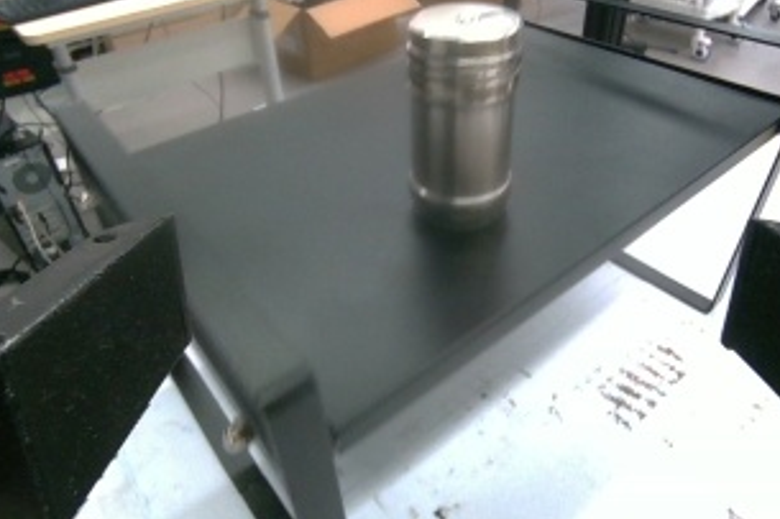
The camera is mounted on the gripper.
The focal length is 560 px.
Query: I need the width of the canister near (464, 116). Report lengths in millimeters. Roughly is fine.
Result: Best guess: 36 mm.
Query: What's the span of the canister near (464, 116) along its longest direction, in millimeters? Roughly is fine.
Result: I make the canister near (464, 116) about 83 mm.
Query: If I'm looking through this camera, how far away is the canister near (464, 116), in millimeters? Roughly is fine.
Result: 193 mm from the camera.
